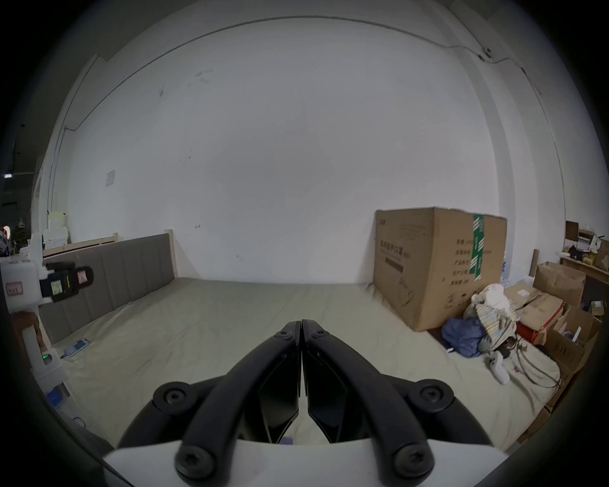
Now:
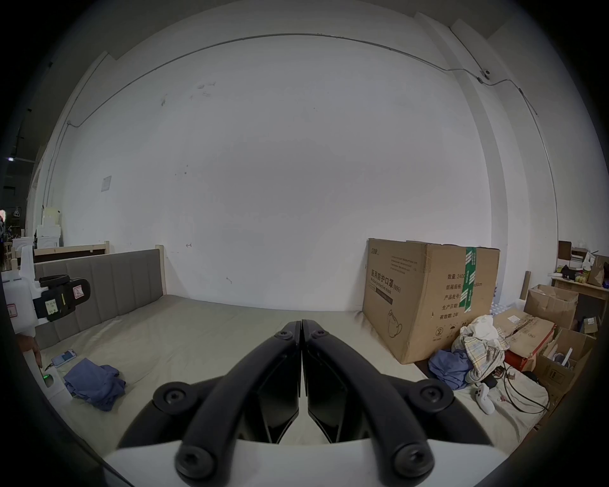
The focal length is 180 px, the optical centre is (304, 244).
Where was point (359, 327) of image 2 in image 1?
[370, 298]
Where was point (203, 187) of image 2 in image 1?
[208, 168]
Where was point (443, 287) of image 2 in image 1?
[453, 252]
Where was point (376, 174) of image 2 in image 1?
[381, 146]
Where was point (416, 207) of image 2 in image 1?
[422, 179]
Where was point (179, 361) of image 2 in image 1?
[192, 337]
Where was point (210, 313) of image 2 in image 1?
[222, 291]
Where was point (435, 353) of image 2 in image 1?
[447, 321]
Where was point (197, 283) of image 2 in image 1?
[208, 263]
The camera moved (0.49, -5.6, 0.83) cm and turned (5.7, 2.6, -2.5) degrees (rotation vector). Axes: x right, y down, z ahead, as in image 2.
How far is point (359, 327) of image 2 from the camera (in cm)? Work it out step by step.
Match in image 1: (370, 298)
Lens distortion: too large to triangulate
Estimated depth ≈ 92.0 cm
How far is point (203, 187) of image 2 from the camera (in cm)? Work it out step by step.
Match in image 1: (208, 168)
Lens distortion: too large to triangulate
Estimated depth ≈ 112.4 cm
